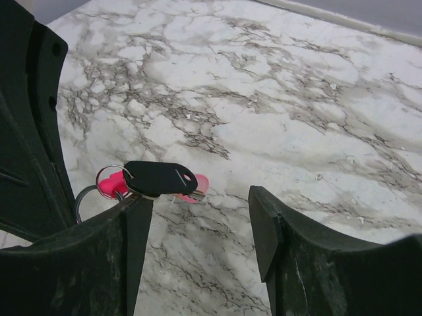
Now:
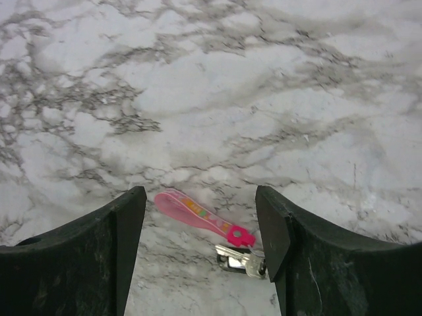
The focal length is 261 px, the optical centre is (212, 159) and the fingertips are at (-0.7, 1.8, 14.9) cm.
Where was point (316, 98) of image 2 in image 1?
[379, 191]
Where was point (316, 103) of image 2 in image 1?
[379, 195]
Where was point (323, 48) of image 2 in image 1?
[395, 156]
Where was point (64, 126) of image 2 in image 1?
[143, 119]
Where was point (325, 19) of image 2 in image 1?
[402, 137]
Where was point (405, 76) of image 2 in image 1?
out of view
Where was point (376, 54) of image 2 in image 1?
out of view
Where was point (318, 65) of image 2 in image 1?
[387, 167]
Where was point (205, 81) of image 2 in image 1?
[283, 138]
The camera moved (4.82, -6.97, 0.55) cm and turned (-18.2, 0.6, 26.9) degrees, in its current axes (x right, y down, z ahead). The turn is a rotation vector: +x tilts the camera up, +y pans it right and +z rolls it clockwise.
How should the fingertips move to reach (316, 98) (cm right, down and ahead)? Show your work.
Match in image 1: (379, 191)
Lens distortion: small
Corrected for the turn = (379, 191) rotated by (18.2, -0.6, -26.9) degrees = (362, 27)
Parallax in y = 27 − 98 = -71 px
Pixels from centre = 27 − 159 = -132 px
Depth = (focal length × move down − pixels from centre × move ahead) / parallax = (261 × (-6.97) − (-132) × 0.55) / (-71) = (-1819.17 − (-72.6)) / (-71) = -1746.57 / (-71) = 24.6 cm
Right of the camera = (x − centre x) × depth / focal length = (316 − 212) × 24.6 / 261 = 9.8 cm
Down from the camera = (y − centre y) × depth / focal length = (98 − 159) × 24.6 / 261 = -5.7 cm
From the fingertips = (right, down, depth) − fingertips = (9.8, -5.7, 24.6) − (-0.7, 1.8, 14.9) = (10.5, -7.5, 9.7) cm
Between the fingers? no
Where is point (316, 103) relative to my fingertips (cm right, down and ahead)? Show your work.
Match in image 1: (379, 195)
Lens distortion: small
Corrected for the turn = (379, 195) rotated by (18.2, -0.6, -26.9) degrees = (363, 31)
Parallax in y = 31 − 103 = -72 px
Pixels from centre = 31 − 159 = -128 px
Depth = (focal length × move down − pixels from centre × move ahead) / parallax = (261 × (-6.97) − (-128) × 0.55) / (-72) = (-1819.17 − (-70.4)) / (-72) = -1748.77 / (-72) = 24.3 cm
Right of the camera = (x − centre x) × depth / focal length = (316 − 212) × 24.3 / 261 = 9.7 cm
Down from the camera = (y − centre y) × depth / focal length = (103 − 159) × 24.3 / 261 = -5.2 cm
From the fingertips = (right, down, depth) − fingertips = (9.7, -5.2, 24.3) − (-0.7, 1.8, 14.9) = (10.4, -7.0, 9.4) cm
Between the fingers? no
